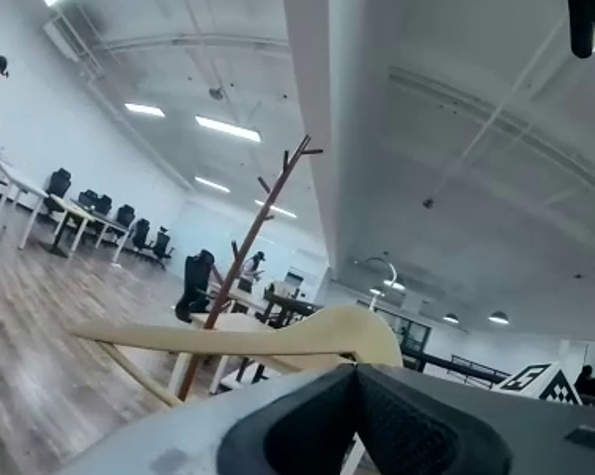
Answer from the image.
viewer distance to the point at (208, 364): 2.37 m
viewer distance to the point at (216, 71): 3.28 m
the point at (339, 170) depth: 2.16 m
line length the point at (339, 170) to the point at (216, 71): 2.78 m
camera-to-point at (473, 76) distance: 1.52 m
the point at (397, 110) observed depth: 2.42 m
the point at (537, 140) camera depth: 1.54 m
